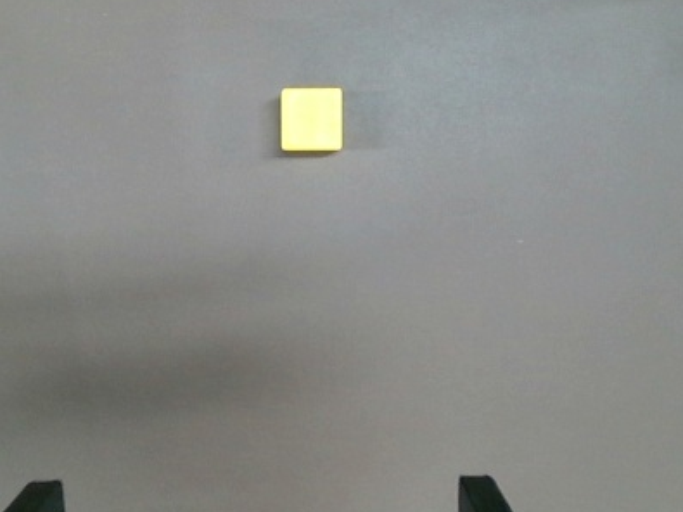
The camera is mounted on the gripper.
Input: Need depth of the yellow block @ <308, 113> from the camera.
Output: about 0.556 m
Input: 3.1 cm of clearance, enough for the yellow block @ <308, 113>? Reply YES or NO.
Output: NO
